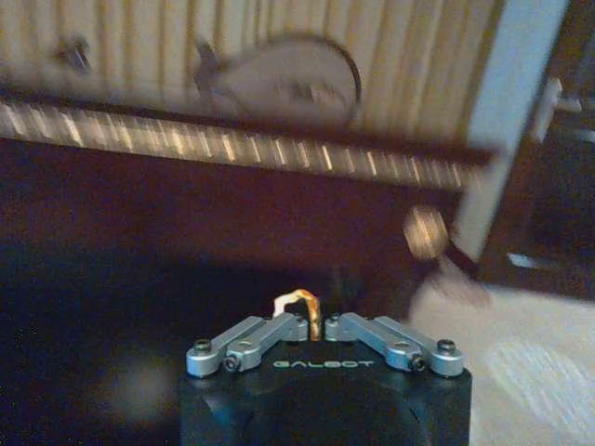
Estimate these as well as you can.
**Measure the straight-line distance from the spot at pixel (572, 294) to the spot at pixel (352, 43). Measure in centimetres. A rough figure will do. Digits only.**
187

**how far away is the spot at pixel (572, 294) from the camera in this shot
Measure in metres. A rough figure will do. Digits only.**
1.83

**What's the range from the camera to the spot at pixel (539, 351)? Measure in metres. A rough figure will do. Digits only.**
1.41

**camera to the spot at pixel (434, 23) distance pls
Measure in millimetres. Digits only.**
2232

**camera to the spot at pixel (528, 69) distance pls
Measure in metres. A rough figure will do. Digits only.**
1.67

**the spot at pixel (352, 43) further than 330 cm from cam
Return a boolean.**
false

